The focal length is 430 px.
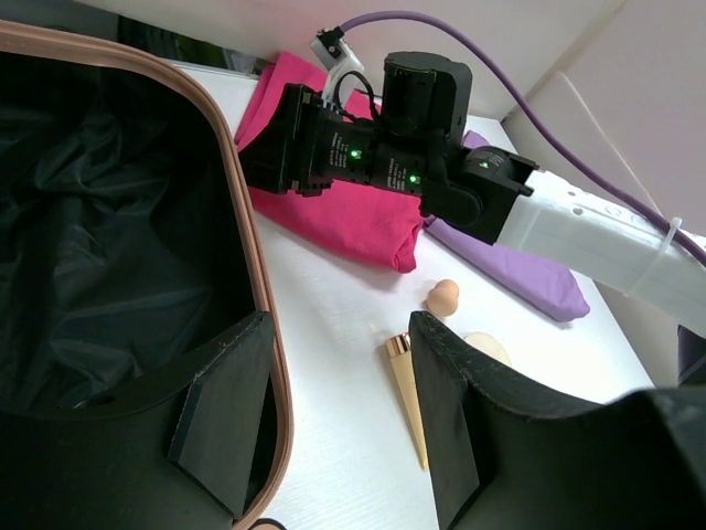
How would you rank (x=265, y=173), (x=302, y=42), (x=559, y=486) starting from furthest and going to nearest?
(x=302, y=42) > (x=265, y=173) > (x=559, y=486)

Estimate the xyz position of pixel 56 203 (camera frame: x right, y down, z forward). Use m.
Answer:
(-0.267, -0.060, 0.381)

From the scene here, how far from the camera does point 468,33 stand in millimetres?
736

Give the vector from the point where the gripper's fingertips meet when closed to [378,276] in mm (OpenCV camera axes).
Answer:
(35, -9, 406)

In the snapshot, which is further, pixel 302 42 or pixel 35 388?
pixel 302 42

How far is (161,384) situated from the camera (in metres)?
0.08

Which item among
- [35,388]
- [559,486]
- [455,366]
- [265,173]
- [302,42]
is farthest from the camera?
[302,42]

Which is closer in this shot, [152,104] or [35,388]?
[35,388]

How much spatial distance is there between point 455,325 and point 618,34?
64.4 cm

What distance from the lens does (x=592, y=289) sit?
0.80 metres

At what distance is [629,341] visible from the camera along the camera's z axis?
78.4 centimetres

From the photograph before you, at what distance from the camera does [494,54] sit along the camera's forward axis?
0.80 m

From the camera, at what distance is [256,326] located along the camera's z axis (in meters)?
0.13

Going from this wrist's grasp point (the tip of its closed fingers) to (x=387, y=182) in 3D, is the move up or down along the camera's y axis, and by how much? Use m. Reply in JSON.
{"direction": "up", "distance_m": 0.098}

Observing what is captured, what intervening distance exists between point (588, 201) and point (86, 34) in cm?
62.6

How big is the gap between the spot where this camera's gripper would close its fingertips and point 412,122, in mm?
257

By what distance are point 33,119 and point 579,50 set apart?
0.91m

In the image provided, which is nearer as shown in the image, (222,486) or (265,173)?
(222,486)

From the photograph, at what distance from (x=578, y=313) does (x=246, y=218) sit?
55.4cm

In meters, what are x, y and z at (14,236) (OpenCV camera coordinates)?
(-0.291, -0.029, 0.363)

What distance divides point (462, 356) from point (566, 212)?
11.05 inches

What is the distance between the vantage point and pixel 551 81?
0.89 metres

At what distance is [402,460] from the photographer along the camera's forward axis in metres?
0.45

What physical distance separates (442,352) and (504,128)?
100.6 cm

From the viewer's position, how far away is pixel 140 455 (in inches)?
2.38

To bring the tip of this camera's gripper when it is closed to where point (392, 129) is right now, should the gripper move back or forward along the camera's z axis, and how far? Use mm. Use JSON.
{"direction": "forward", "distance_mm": 219}

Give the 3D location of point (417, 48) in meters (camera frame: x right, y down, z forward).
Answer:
(0.105, -0.381, 0.733)
